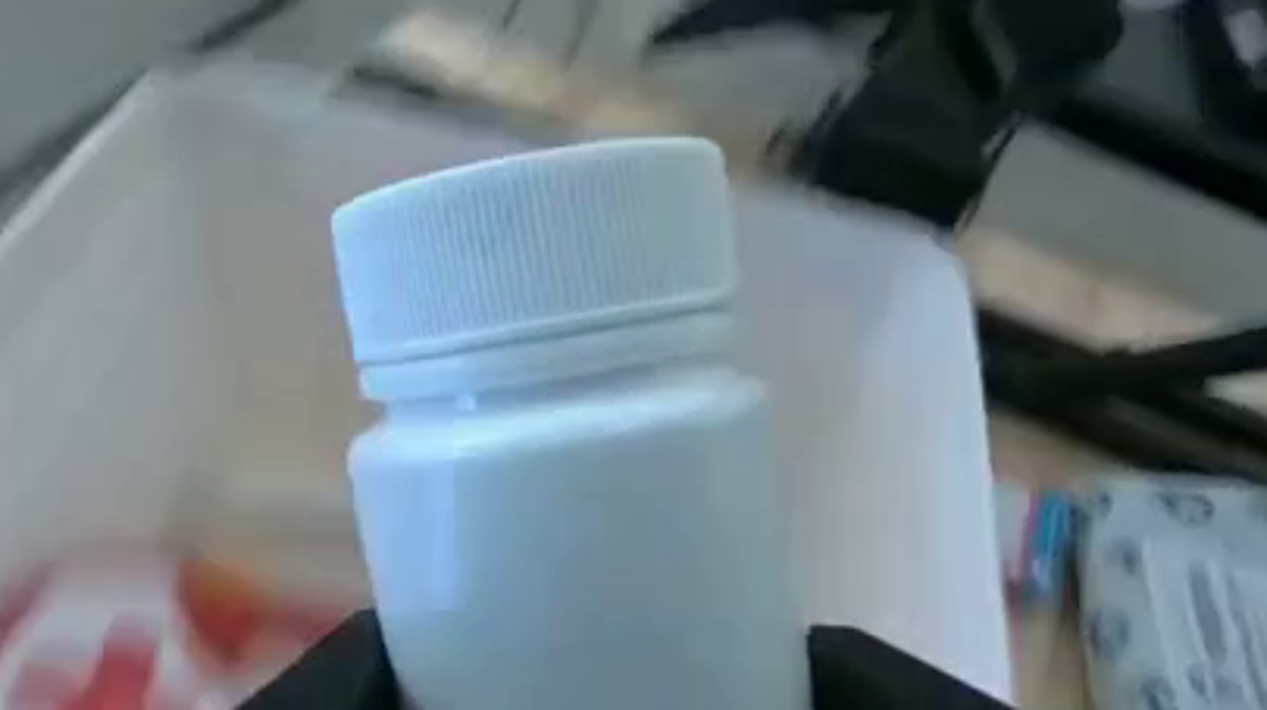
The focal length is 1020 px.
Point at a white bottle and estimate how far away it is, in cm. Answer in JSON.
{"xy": [567, 536], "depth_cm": 8.3}
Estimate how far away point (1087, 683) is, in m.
0.509
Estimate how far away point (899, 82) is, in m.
0.504
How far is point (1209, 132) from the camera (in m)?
0.622
